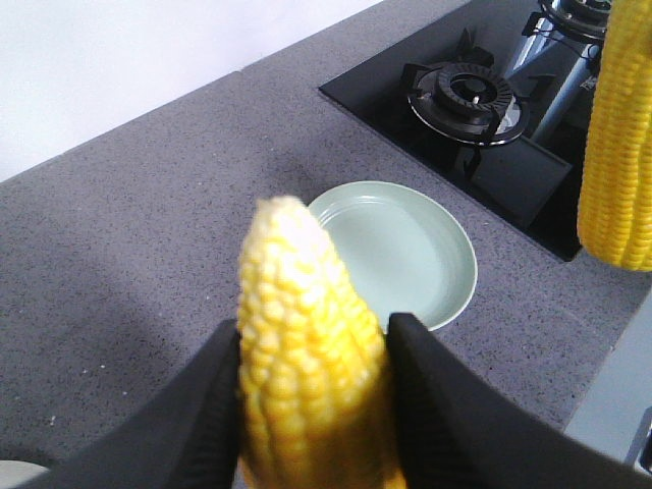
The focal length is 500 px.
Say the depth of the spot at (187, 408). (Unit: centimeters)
7.9
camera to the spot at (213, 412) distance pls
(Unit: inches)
3.2
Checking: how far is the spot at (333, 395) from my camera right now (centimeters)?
9.6
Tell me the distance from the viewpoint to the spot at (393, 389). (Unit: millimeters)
108
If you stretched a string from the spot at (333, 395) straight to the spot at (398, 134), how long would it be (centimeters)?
62.7
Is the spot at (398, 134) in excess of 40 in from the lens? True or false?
false
